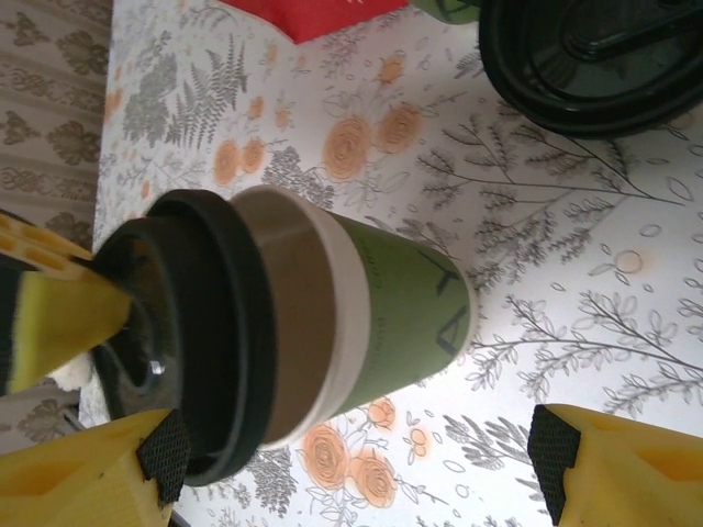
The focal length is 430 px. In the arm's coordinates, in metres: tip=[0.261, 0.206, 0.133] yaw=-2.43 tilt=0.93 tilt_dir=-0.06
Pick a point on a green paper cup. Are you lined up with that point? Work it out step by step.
Green paper cup: pixel (377, 312)
Where the gripper would land, going straight down: (556, 375)
Gap right in the image ≈ -0.019 m
Gap up in the image ≈ 0.026 m
Image right, in the arm's axes = (cos(yaw), sin(yaw)) = (cos(-2.43), sin(-2.43)) = (-0.757, -0.653)
Image up, in the arm's axes = (-sin(yaw), cos(yaw)) = (0.653, -0.757)
Move = gap right · image right + gap up · image up = -0.019 · (-0.757, -0.653) + 0.026 · (0.653, -0.757) = (0.031, -0.007) m
New position = tip + move = (0.261, 0.206) + (0.031, -0.007) = (0.292, 0.199) m
Distance to move = √(0.031² + (-0.007)²) = 0.032 m
Lined up (within 0.02 m)? 0.032 ≥ 0.02, so no
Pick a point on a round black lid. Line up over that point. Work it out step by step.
Round black lid: pixel (193, 350)
Where the gripper would land, going straight down: (556, 375)
Gap right in the image ≈ -0.032 m
Gap up in the image ≈ 0.017 m
Image right, in the arm's axes = (cos(yaw), sin(yaw)) = (cos(-2.43), sin(-2.43)) = (-0.757, -0.653)
Image up, in the arm's axes = (-sin(yaw), cos(yaw)) = (0.653, -0.757)
Move = gap right · image right + gap up · image up = -0.032 · (-0.757, -0.653) + 0.017 · (0.653, -0.757) = (0.035, 0.008) m
New position = tip + move = (0.261, 0.206) + (0.035, 0.008) = (0.296, 0.214) m
Distance to move = √(0.035² + 0.008²) = 0.036 m
Lined up before moving (within 0.02 m)? 0.036 ≥ 0.02, so no
